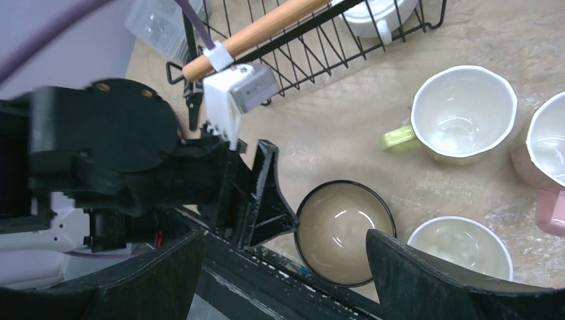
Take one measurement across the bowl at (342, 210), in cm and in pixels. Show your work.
Actual size: about 12.3 cm
Edges: (317, 275), (366, 186)
Size in the image = sqrt((366 - 317)^2 + (275 - 186)^2) = 102 px
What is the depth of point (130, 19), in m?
0.658
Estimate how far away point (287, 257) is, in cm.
44.1
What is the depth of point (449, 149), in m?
0.343
